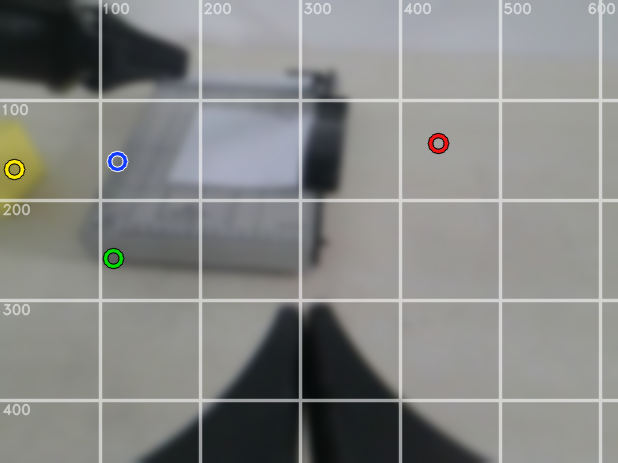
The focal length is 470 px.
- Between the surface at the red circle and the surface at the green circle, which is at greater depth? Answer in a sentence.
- Ranking the surface at the red circle and the surface at the green circle by depth, the farther comes out as the surface at the red circle.
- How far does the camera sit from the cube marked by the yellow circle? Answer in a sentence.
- The camera is separated from the cube marked by the yellow circle by 16.5 in.
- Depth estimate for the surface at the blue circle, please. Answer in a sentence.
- The depth of the surface at the blue circle is 16.5 in.
